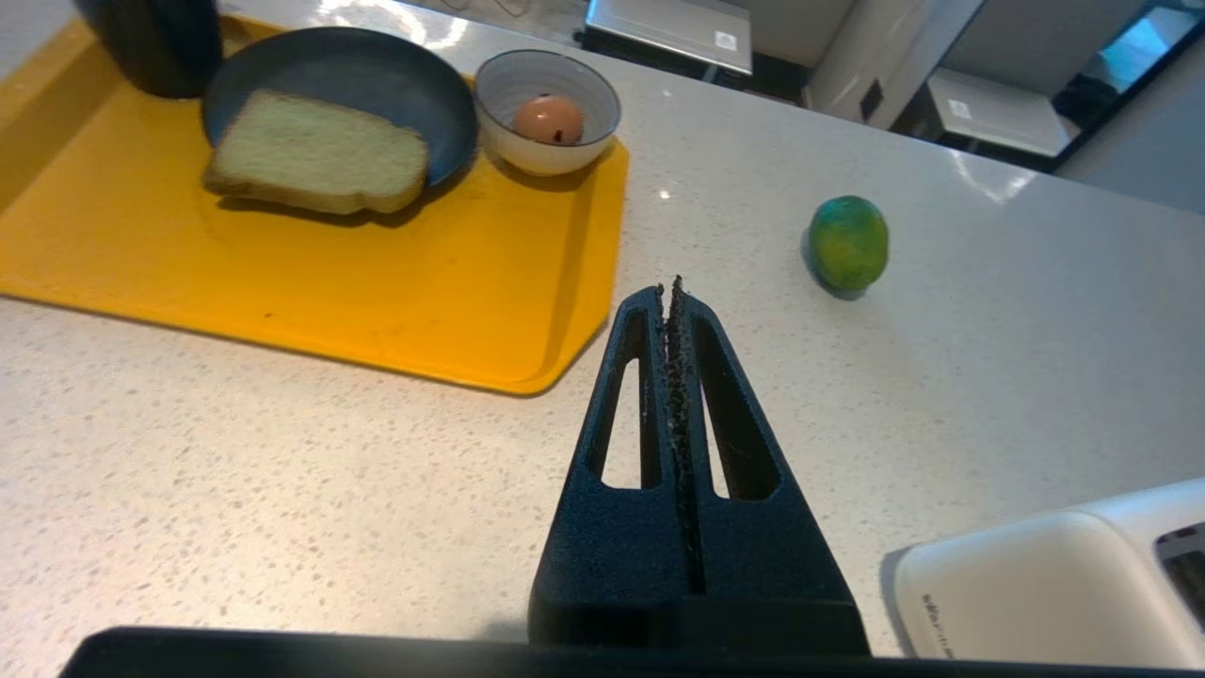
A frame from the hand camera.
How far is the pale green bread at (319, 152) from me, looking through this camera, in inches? about 16.7 in
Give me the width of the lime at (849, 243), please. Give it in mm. about 71 mm
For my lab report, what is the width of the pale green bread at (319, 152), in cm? about 13.7 cm
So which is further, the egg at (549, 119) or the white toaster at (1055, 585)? the egg
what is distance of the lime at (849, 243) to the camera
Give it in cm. about 47.4 cm
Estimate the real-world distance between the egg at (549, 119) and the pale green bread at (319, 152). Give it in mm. about 174 mm
